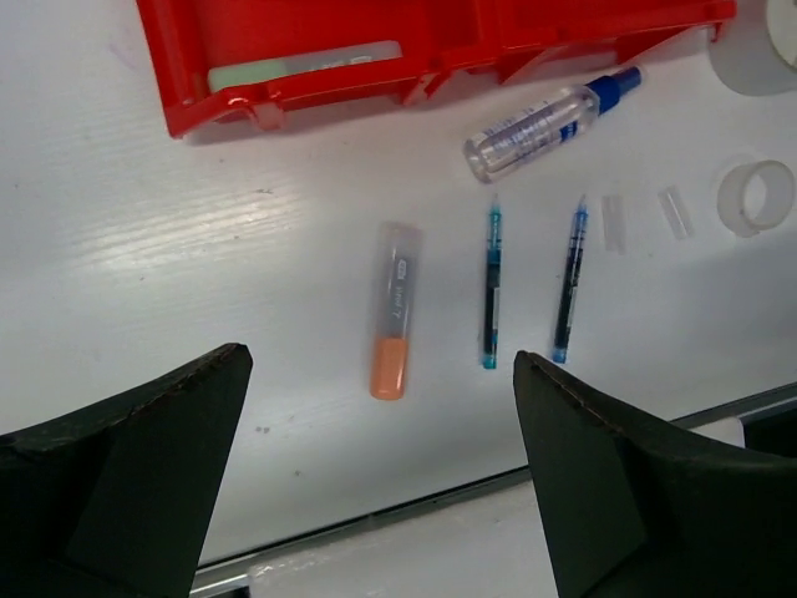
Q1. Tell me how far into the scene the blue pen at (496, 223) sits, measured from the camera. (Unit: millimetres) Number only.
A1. 340

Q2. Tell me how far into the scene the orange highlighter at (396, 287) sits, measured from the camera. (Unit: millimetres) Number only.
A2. 324

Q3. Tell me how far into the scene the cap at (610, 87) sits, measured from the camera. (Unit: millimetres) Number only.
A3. 318

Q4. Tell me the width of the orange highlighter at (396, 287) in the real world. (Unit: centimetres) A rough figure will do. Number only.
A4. 2

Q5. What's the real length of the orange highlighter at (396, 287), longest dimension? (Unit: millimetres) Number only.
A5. 118

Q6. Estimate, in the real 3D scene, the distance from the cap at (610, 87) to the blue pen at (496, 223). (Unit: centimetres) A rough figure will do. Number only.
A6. 11

